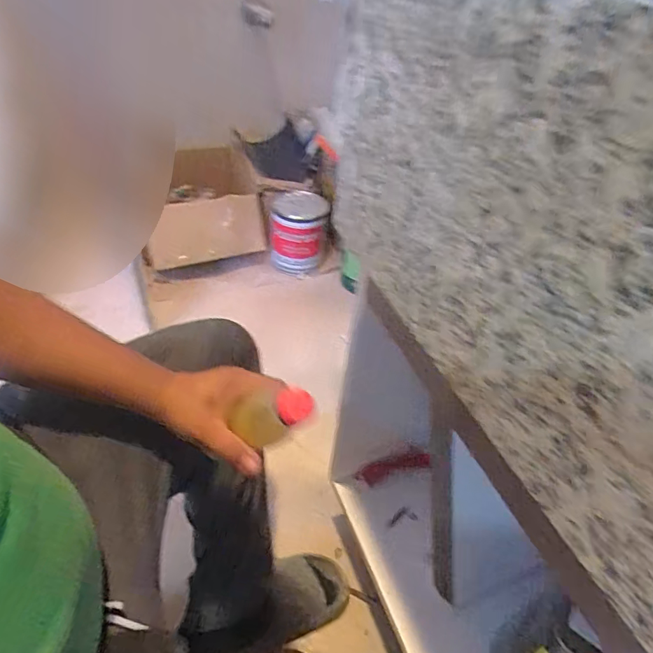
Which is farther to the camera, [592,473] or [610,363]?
[592,473]

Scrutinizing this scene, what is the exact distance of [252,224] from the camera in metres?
1.50

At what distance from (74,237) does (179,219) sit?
43.1 centimetres

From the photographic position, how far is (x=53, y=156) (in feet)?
5.19

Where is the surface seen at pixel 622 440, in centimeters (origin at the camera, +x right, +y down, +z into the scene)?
(13.1, 5.0, 20.9)

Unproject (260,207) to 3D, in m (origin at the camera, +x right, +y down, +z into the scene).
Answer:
(-0.204, -0.367, 1.468)

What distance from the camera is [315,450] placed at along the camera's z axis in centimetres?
104.9

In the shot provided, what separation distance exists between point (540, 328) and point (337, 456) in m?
0.65

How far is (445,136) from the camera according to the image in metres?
0.28

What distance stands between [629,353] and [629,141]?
8.4 centimetres

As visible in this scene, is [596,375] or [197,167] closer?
[596,375]

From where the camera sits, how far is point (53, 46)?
55.34 inches

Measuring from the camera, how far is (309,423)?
3.514 feet

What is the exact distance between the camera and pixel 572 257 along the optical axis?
0.702ft

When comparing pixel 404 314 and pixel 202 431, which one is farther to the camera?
pixel 202 431

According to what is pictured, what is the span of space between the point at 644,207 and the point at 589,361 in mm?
72

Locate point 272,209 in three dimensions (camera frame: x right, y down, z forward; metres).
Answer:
(-0.164, -0.358, 1.448)

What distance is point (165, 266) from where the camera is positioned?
4.727 feet

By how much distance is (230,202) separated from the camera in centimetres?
148.3

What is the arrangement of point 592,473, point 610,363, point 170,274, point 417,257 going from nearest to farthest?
point 610,363
point 592,473
point 417,257
point 170,274

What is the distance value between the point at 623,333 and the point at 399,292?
189 millimetres

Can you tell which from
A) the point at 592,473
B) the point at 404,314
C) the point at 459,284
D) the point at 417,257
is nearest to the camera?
the point at 592,473

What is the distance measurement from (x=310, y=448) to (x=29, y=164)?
134.4 centimetres
